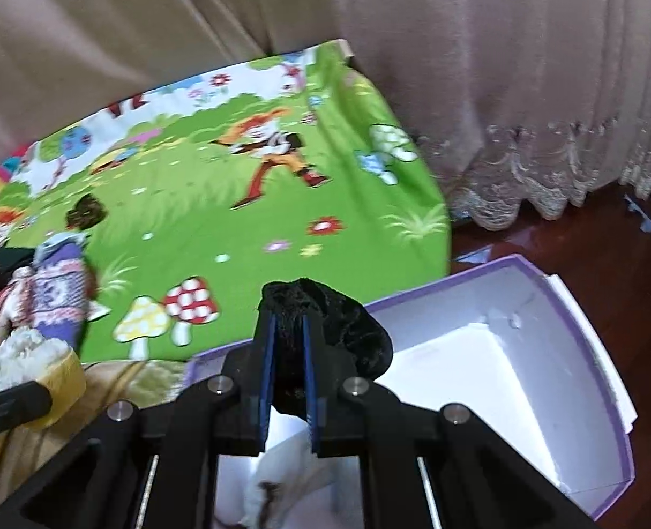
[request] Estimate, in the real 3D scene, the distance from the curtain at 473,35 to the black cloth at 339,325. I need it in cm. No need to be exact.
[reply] approx. 71 centimeters
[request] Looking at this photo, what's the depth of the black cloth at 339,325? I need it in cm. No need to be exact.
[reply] approx. 14 centimeters
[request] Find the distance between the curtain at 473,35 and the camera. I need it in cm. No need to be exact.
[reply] approx. 53 centimeters
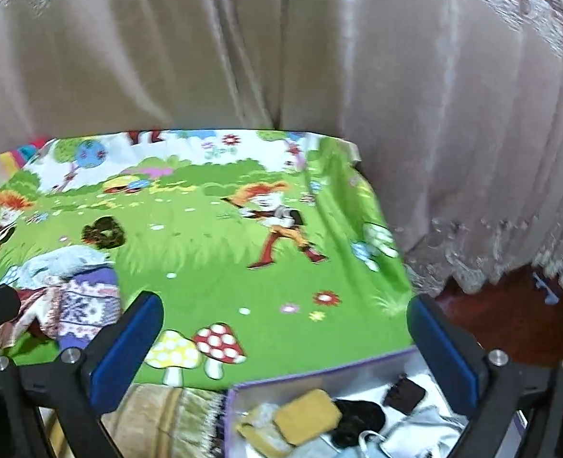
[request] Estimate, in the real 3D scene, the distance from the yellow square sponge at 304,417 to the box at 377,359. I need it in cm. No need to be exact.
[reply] approx. 11 centimeters
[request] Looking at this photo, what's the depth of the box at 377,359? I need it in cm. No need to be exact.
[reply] approx. 30 centimeters
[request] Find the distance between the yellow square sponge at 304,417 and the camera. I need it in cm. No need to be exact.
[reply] approx. 28 centimeters
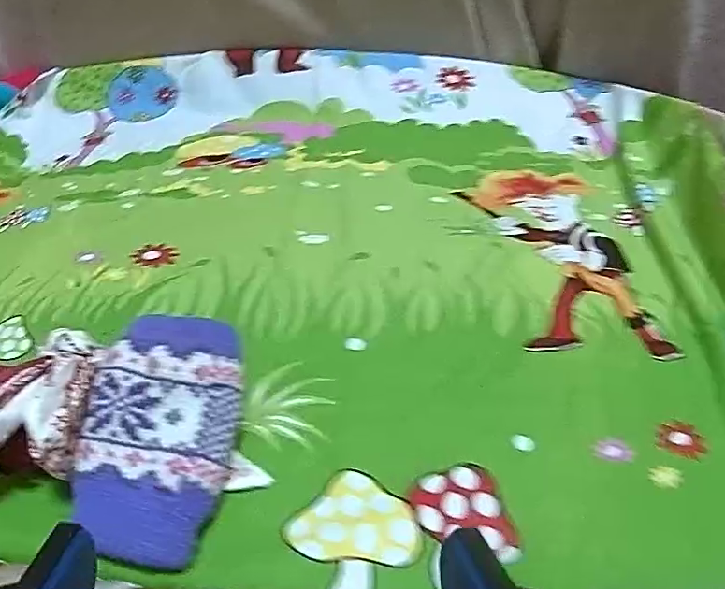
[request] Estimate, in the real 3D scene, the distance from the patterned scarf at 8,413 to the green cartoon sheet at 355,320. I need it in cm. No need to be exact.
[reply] approx. 22 centimeters
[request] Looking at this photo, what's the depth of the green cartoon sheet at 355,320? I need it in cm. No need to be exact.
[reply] approx. 38 centimeters
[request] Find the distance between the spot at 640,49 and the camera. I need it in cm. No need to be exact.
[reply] approx. 60 centimeters
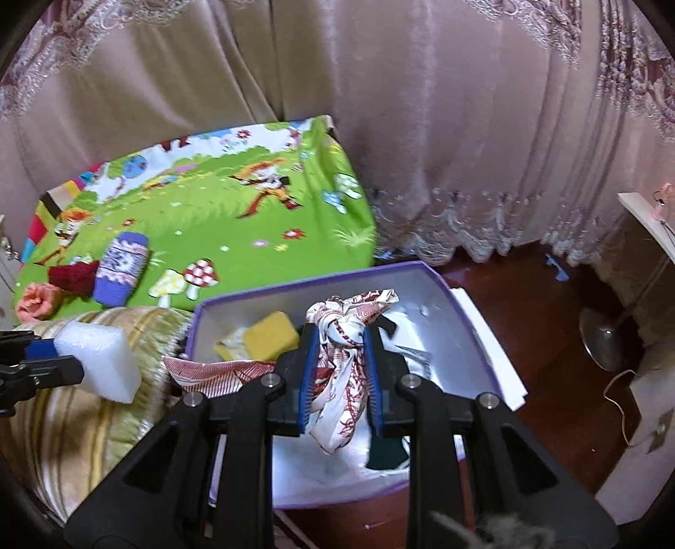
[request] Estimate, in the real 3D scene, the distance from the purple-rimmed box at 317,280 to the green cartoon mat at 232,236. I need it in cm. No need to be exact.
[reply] approx. 17 centimeters
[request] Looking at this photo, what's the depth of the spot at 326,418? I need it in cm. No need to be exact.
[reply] approx. 11 centimeters
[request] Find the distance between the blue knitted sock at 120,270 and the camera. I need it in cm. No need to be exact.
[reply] approx. 28 centimeters
